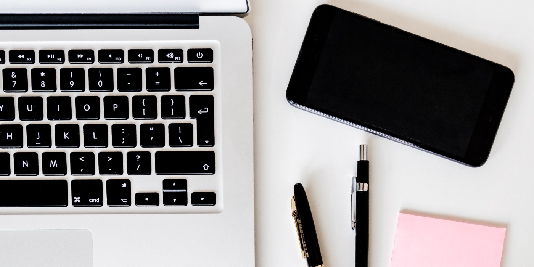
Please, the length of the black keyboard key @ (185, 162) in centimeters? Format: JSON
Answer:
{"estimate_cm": 3.9}
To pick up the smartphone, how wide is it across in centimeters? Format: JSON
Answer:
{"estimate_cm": 7.2}
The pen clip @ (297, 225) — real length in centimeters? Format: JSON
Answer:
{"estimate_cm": 4.3}
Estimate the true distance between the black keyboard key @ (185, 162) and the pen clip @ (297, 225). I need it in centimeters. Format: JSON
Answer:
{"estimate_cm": 8.9}
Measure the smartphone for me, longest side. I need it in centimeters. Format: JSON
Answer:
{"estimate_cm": 14.5}
